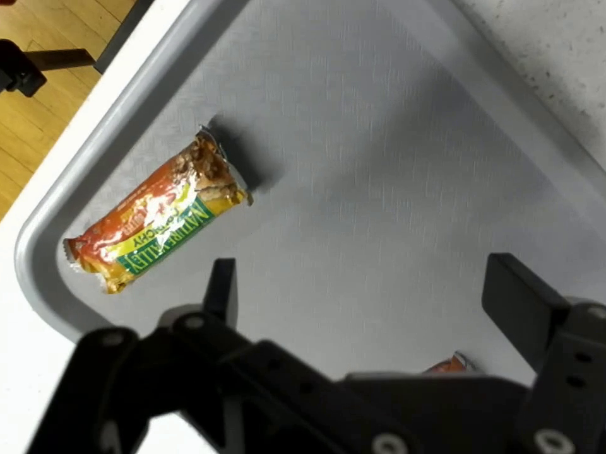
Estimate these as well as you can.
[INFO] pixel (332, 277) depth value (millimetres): 298
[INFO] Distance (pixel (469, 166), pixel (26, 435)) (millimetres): 395
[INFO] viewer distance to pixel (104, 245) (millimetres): 264
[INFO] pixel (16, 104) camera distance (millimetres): 1126
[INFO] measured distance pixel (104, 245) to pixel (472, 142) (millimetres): 218
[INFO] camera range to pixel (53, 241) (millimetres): 288
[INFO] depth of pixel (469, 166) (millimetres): 267
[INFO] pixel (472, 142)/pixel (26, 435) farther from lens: pixel (26, 435)
